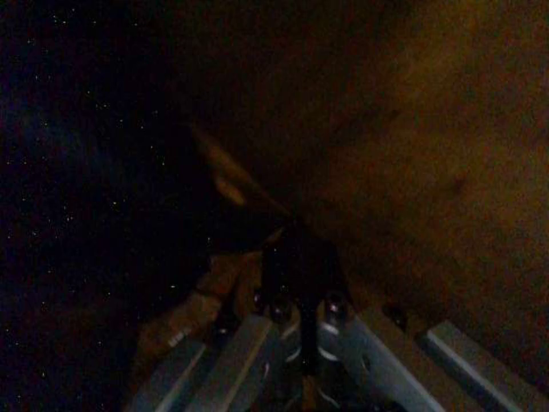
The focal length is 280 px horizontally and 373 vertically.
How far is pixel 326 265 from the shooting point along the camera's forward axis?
0.113m
